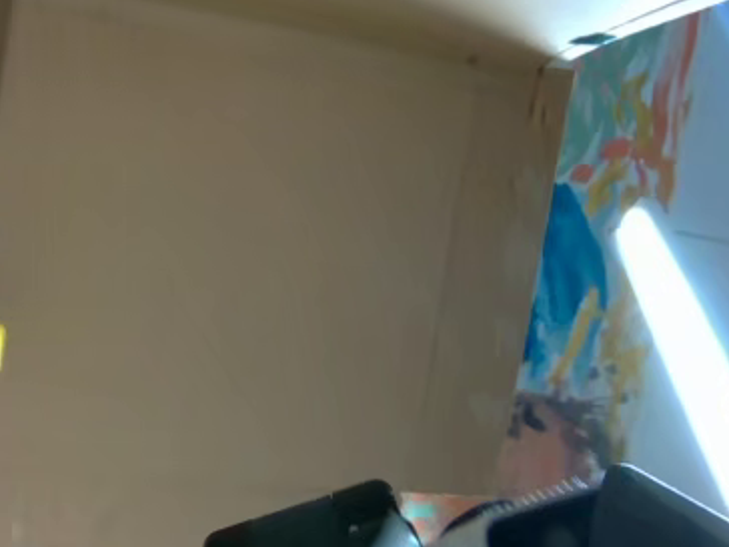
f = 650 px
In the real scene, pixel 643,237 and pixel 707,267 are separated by 393 mm, point to point.
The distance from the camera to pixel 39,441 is 840 mm.
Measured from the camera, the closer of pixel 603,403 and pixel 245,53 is pixel 245,53.
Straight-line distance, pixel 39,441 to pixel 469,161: 717 mm.
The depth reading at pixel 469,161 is 946 mm.
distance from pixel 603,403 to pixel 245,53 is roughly 2519 mm
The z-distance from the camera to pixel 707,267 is 2743 mm.
